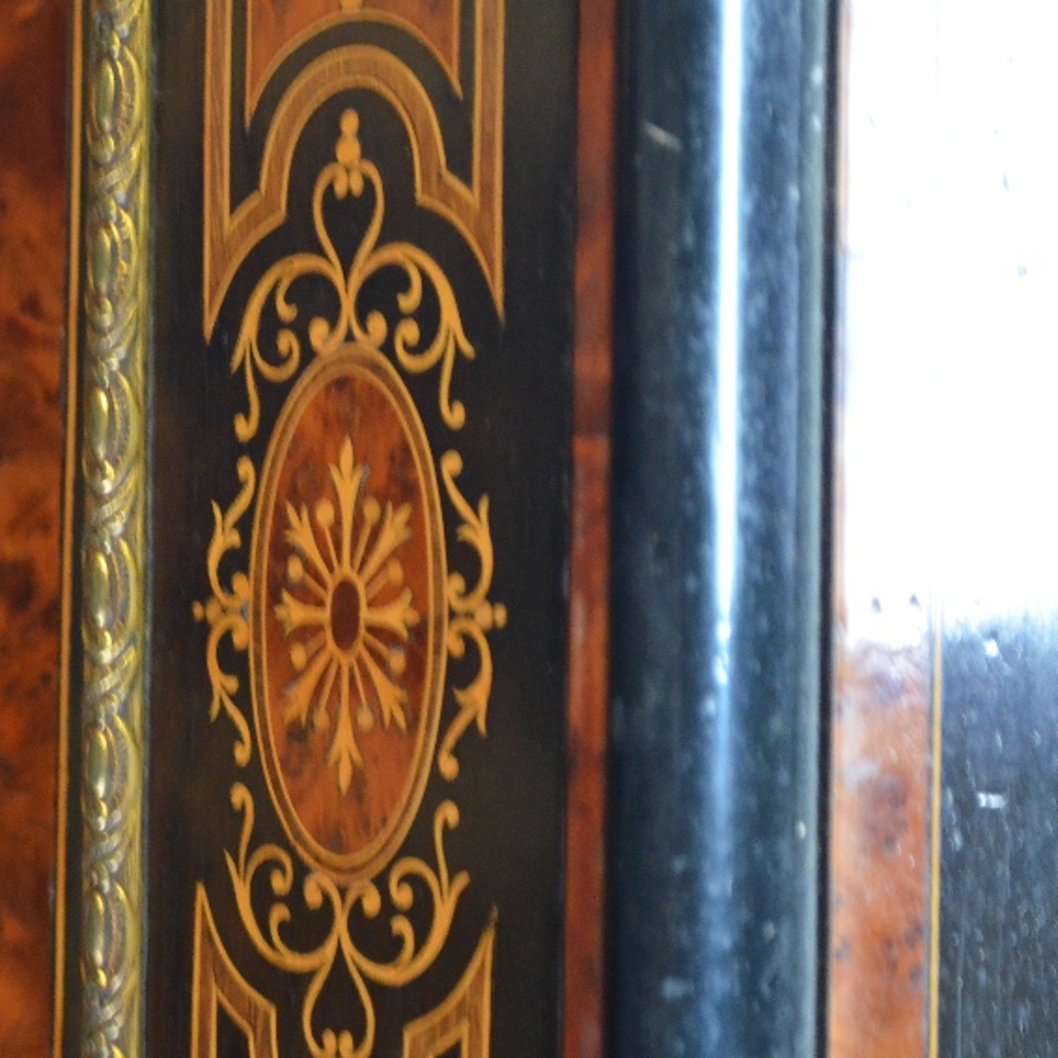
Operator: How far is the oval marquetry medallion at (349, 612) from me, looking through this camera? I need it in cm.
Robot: 54.1 cm
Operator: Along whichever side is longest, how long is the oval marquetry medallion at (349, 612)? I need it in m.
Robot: 0.100 m
